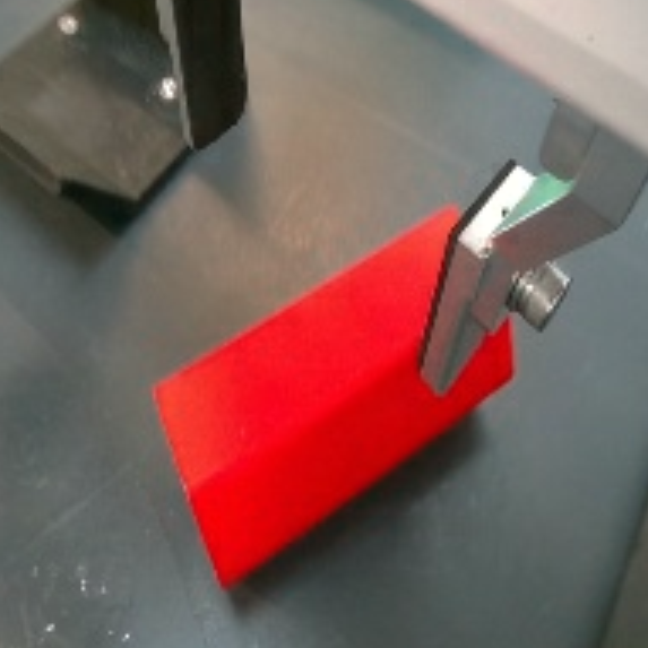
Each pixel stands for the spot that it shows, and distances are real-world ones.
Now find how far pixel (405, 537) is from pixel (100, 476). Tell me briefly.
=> Best guess: 103 mm.
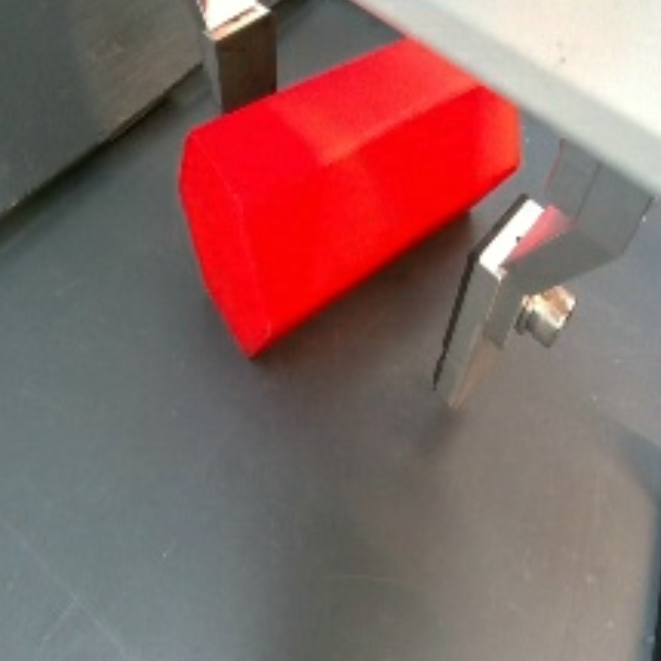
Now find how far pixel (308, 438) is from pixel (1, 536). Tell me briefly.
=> Best guess: 78 mm.
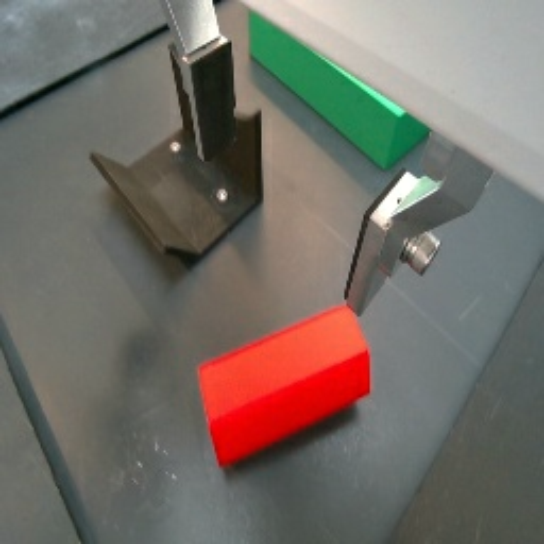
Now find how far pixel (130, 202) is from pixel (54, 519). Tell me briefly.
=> Best guess: 170 mm.
